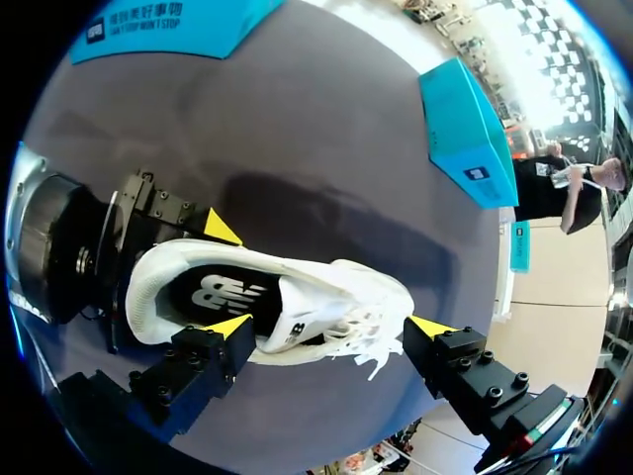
**In terms of depth, which comes first from the camera: the spot at pixel [472, 312] or the spot at pixel [294, 256]? Use a full sentence.**
In the comparison between the spot at pixel [472, 312] and the spot at pixel [294, 256], the closer to the camera is the spot at pixel [294, 256].

**Please report the distance between the lens and the spot at pixel [307, 89]. I need it in centimetres. Use a full sentence.**
The picture puts the spot at pixel [307, 89] at a depth of 22.9 centimetres.

**I need to know: is the spot at pixel [288, 305] nearer the camera than the spot at pixel [217, 188] is? Yes or no?**
yes

**Distance from the spot at pixel [497, 148] to the spot at pixel [294, 256] (centimetres)? Use a full sentence.**
As the crow flies, the spot at pixel [294, 256] to the spot at pixel [497, 148] is 77.1 centimetres.

**Find the distance between the spot at pixel [497, 148] and the camera. I need it in centimetres. Use a full sentence.**
The picture puts the spot at pixel [497, 148] at a depth of 49.9 centimetres.

**Between the spot at pixel [307, 89] and the spot at pixel [284, 237], how far is it (centimetres)? Use a full sentence.**
The spot at pixel [307, 89] lies at a distance from the spot at pixel [284, 237] of about 20.8 centimetres.

**Compute the depth of the spot at pixel [284, 237] in camera coordinates. I need it in centimetres. Use a full sentence.**
Relative to the camera, the spot at pixel [284, 237] sits at a depth of 21.6 centimetres.

